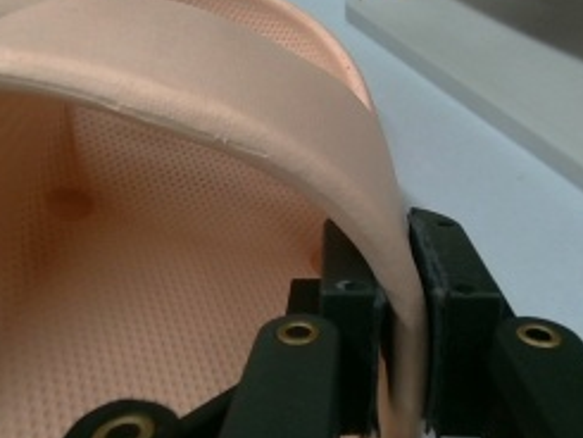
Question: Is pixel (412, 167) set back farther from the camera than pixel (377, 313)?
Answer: yes

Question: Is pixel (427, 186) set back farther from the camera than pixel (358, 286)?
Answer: yes

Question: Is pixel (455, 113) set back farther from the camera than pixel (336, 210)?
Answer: yes

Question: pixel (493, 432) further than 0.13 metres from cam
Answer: no

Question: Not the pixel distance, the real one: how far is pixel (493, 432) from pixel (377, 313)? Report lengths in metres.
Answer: ~0.023 metres

